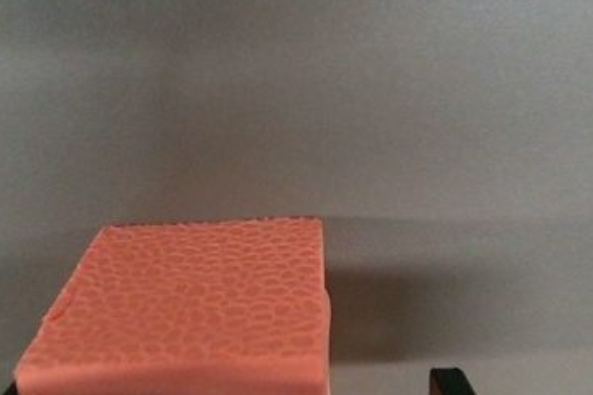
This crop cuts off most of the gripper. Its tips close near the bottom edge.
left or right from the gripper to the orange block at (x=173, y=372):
Left
